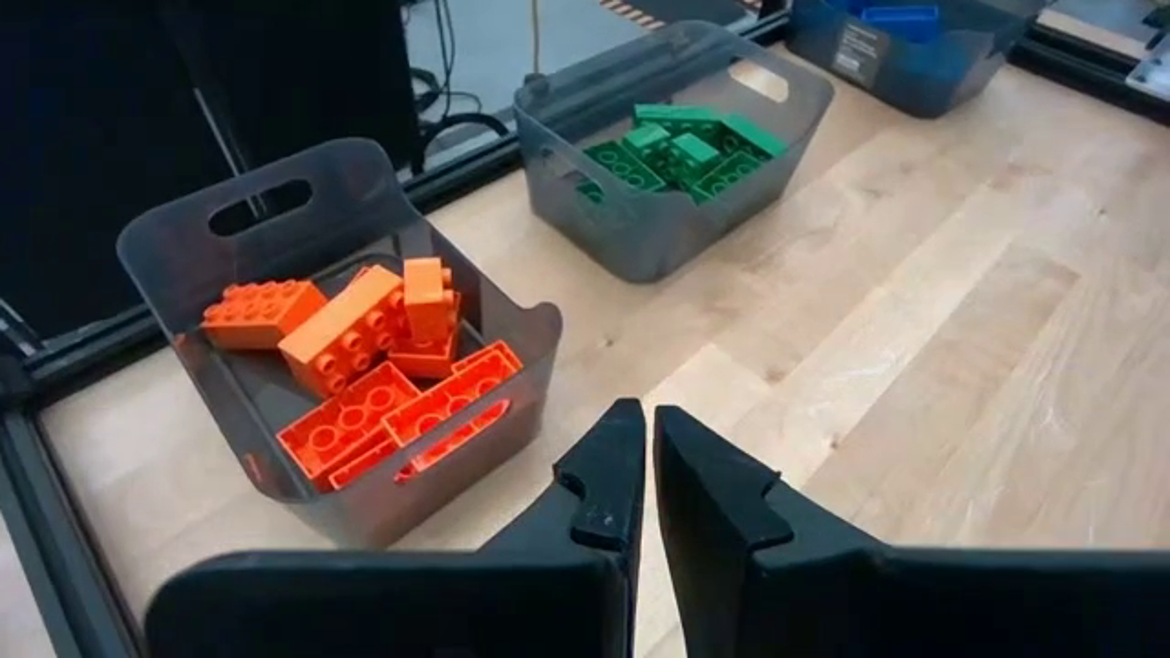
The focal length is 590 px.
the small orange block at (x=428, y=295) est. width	1.0 in
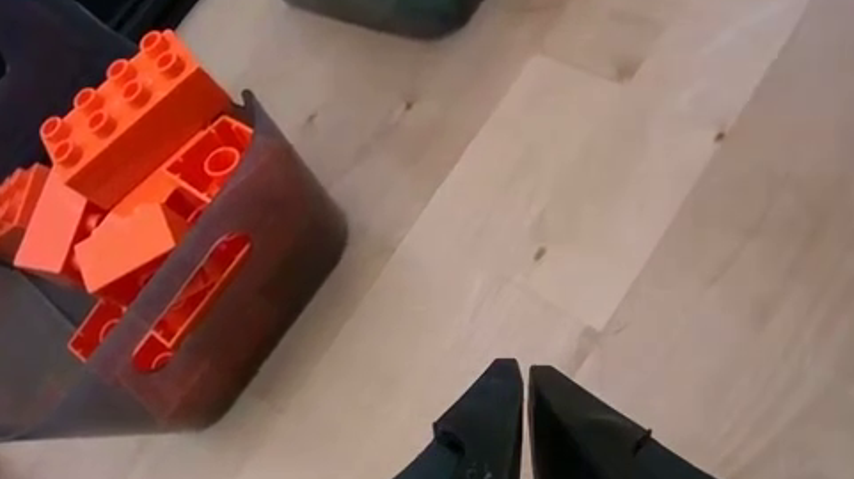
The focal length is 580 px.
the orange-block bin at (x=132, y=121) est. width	1.4 in
